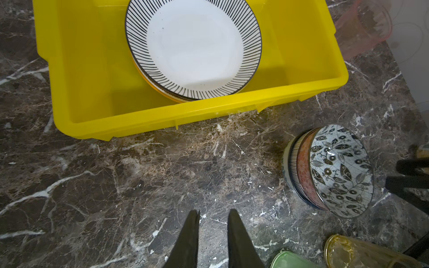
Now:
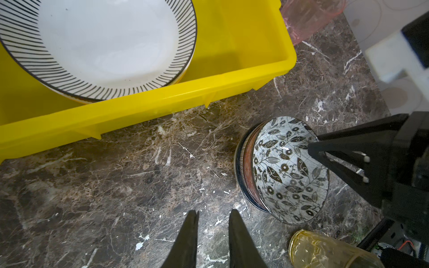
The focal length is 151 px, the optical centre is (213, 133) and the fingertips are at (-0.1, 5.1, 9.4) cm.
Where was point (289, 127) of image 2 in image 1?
[336, 135]
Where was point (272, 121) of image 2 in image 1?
[325, 127]
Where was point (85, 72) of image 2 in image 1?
[174, 76]
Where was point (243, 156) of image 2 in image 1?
[296, 155]
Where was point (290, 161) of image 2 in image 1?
[333, 166]
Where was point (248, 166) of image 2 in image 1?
[303, 163]
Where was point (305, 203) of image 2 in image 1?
[350, 203]
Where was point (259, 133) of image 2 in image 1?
[313, 136]
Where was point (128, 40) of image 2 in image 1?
[203, 53]
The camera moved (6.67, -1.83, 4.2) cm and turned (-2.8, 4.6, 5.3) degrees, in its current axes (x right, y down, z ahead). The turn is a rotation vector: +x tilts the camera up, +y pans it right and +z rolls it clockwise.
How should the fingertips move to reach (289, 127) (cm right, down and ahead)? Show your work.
In image 1: (336, 135)
Lens distortion: small
With the camera's turn undone = (336, 135) rotated by (2.8, -4.6, -5.3) degrees = (317, 118)
Shift in x = 317 − 289 = 28 px
Pixels from centre = 317 − 213 = 104 px
Depth = (focal length × move right − pixels from centre × move ahead) / shift = (151 × 6.67 − 104 × 4.2) / 28 = (1007.17 − 436.8) / 28 = 570.37 / 28 = 20.4 cm
Right of the camera = (x − centre x) × depth / focal length = (289 − 213) × 20.4 / 151 = 10.3 cm
Down from the camera = (y − centre y) × depth / focal length = (127 − 133) × 20.4 / 151 = -0.8 cm
From the fingertips = (right, down, depth) − fingertips = (10.3, -0.8, 20.4) − (-0.1, 5.1, 9.4) = (10.4, -5.9, 11.0) cm
Between the fingers? no
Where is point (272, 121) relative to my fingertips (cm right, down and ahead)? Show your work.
In image 1: (325, 127)
Lens distortion: small
With the camera's turn undone = (325, 127) rotated by (2.8, -4.6, -5.3) degrees = (306, 111)
Shift in x = 306 − 272 = 34 px
Pixels from centre = 306 − 213 = 93 px
Depth = (focal length × move right − pixels from centre × move ahead) / shift = (151 × 6.67 − 93 × 4.2) / 34 = (1007.17 − 390.6) / 34 = 616.57 / 34 = 18.1 cm
Right of the camera = (x − centre x) × depth / focal length = (272 − 213) × 18.1 / 151 = 7.1 cm
Down from the camera = (y − centre y) × depth / focal length = (121 − 133) × 18.1 / 151 = -1.4 cm
From the fingertips = (right, down, depth) − fingertips = (7.1, -1.4, 18.1) − (-0.1, 5.1, 9.4) = (7.2, -6.5, 8.7) cm
Between the fingers? no
